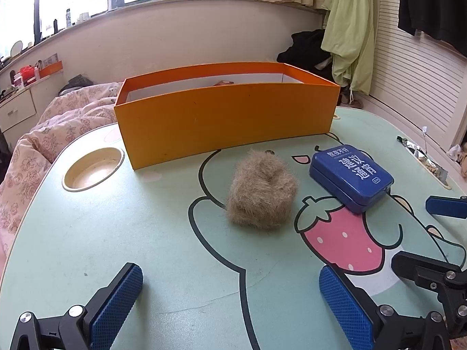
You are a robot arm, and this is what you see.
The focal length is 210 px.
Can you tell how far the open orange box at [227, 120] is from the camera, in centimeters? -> 17.9 cm
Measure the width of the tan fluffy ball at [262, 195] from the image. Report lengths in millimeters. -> 40 mm
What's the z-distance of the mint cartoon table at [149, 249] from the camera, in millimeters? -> 127 mm
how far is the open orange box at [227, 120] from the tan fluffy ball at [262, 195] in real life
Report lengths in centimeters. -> 9.5 cm
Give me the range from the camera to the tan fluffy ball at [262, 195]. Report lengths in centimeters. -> 12.0 cm
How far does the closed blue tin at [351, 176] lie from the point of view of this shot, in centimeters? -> 14.7 cm
